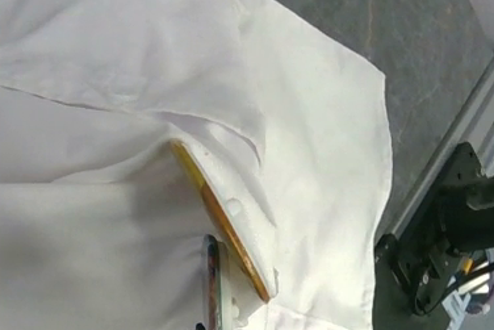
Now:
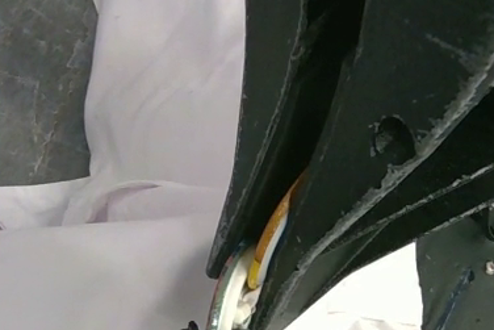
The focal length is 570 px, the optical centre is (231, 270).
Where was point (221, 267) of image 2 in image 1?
moved
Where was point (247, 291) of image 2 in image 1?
moved
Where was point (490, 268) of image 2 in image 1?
out of view
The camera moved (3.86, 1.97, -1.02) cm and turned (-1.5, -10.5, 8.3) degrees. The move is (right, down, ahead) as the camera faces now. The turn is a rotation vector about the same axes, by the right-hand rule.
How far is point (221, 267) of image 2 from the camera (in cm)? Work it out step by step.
In image 1: it moved, so can't triangulate
Depth ≈ 14.2 cm
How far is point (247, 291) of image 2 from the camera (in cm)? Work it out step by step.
In image 1: it moved, so can't triangulate
Depth ≈ 14.3 cm
